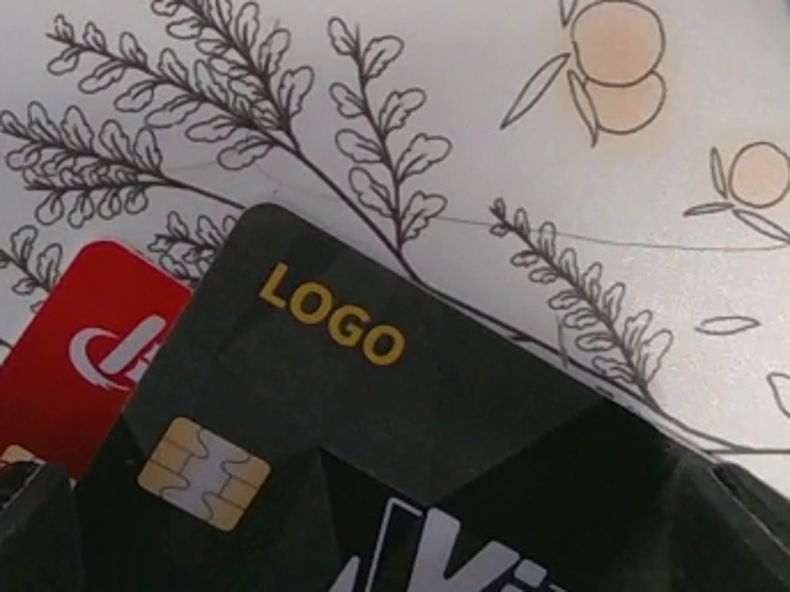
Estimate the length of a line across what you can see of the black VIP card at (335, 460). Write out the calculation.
Real size: about 5.9 cm
Edges: (97, 460), (680, 460)
Apparent size = 680 - 97 = 583 px
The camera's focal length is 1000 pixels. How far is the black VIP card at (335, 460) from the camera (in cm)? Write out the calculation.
Distance = focal length * real size / apparent size = 1000 * 5.9 / 583 = 10.1 cm
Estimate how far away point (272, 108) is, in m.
0.096
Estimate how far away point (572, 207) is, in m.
0.100
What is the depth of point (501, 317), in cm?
10.1
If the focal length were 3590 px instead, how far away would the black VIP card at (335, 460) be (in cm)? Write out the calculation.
Distance = focal length * real size / apparent size = 3590 * 5.9 / 583 = 36.3 cm
